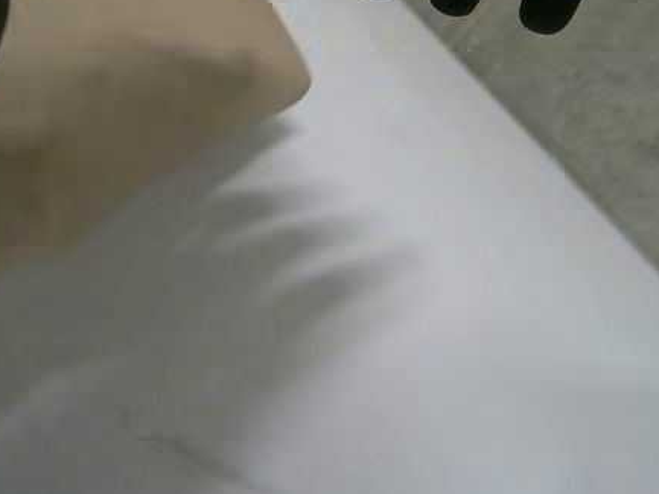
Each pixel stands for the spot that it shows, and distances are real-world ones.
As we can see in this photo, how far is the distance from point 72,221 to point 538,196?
1.276 feet

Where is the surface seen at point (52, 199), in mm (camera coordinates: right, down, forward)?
(-92, -15, 190)

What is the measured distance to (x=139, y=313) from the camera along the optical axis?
18.5 centimetres

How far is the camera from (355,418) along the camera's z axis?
21.3 cm

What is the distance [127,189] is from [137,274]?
0.130ft

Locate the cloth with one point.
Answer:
[128,57]

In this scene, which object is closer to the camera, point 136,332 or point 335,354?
point 136,332

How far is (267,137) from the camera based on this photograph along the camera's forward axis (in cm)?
29.1

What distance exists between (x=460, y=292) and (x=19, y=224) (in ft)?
0.69

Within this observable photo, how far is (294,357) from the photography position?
8.41 inches

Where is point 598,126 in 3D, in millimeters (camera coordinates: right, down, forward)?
(244, -110, 567)

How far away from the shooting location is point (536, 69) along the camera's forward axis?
588 millimetres

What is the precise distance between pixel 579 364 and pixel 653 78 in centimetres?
31.8

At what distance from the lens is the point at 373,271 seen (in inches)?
10.85

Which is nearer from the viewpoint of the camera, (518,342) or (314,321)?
(314,321)

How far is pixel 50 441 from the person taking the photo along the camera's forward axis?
14.7cm

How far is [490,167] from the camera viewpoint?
462 mm

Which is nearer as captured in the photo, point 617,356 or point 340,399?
point 340,399
